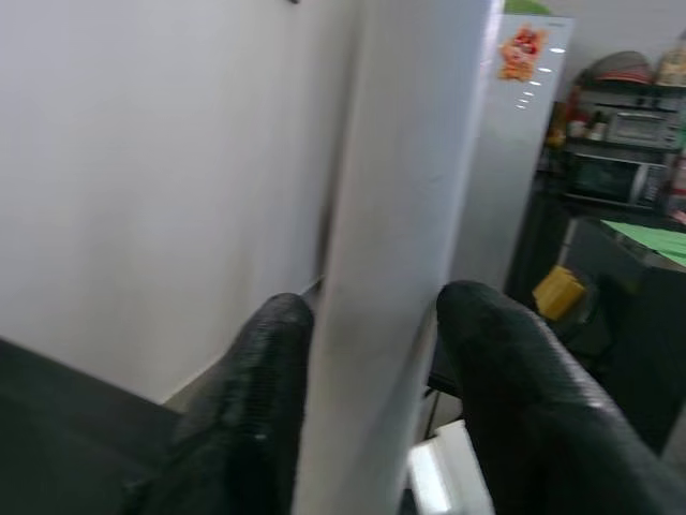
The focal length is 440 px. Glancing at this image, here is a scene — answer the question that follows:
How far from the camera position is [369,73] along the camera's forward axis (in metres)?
0.094

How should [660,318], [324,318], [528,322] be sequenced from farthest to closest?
1. [660,318]
2. [324,318]
3. [528,322]

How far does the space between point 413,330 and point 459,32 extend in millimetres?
64

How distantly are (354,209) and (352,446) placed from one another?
0.058m

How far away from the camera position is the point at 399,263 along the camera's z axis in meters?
0.098

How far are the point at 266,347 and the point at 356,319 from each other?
0.102 feet

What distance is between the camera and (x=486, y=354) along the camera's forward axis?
0.074m

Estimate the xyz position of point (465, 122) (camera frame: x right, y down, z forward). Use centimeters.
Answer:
(2.5, -2.8, 9.2)

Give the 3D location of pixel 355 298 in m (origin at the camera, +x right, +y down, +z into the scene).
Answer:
(0.002, 0.010, 0.101)

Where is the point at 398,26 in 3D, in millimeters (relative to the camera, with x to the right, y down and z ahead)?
(11, -47, 90)

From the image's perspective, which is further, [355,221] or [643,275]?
[643,275]

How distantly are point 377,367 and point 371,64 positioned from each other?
0.068 metres

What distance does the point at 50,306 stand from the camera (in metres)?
0.811

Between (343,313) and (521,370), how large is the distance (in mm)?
45

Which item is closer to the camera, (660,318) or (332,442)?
(332,442)

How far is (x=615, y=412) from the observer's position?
0.199ft

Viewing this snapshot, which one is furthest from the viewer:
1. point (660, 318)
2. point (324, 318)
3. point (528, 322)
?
point (660, 318)

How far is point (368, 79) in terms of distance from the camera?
9.4 cm

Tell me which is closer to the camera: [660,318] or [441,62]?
[441,62]

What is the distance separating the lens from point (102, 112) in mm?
804

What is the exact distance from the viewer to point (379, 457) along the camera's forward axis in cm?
10.8

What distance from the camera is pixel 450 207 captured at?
0.096 m
